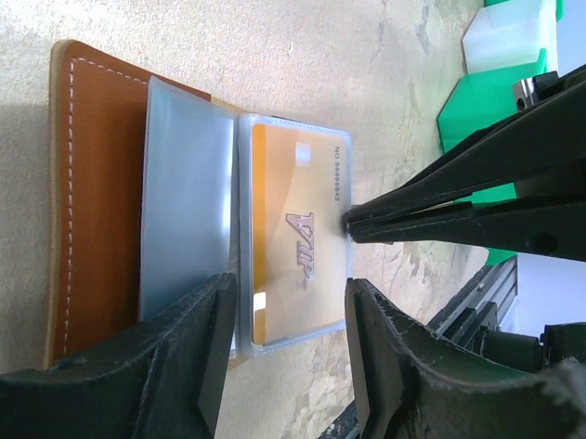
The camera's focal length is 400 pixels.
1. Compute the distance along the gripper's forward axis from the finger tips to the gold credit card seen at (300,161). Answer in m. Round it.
0.05 meters
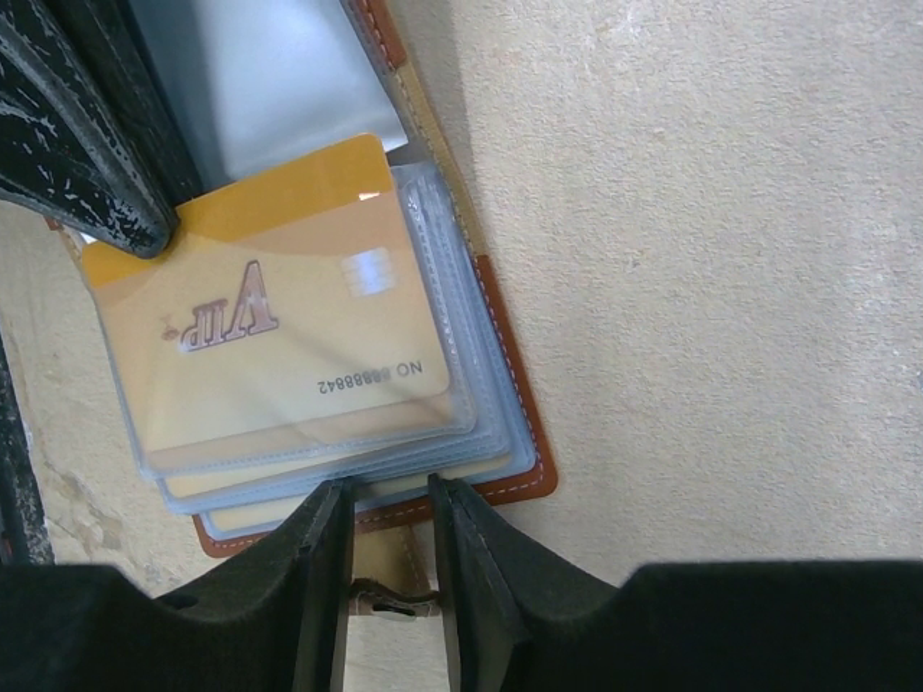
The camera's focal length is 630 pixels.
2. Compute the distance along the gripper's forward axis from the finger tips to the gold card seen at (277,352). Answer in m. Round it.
0.02 meters
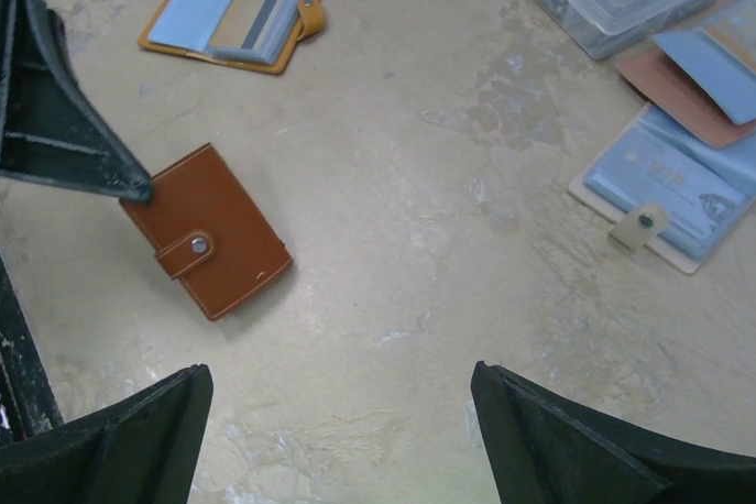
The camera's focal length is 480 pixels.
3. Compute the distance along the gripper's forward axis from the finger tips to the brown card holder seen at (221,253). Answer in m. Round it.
0.16 meters
